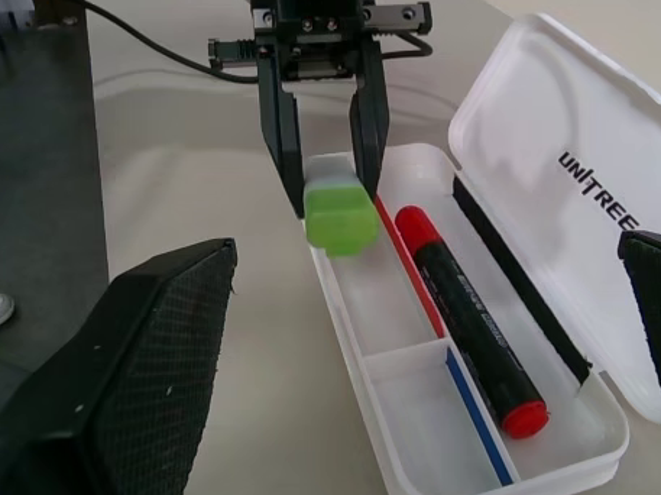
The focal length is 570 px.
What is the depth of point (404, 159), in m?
0.328
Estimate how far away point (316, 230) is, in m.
0.212
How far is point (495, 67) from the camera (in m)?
0.309
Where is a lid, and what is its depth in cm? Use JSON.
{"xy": [574, 155], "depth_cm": 24.6}
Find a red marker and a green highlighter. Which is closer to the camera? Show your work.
Red marker: at (514, 400), depth ≈ 19.2 cm
Green highlighter: at (343, 223), depth ≈ 21.3 cm
Compare the depths: 19.2 < 21.3
Closer: red marker
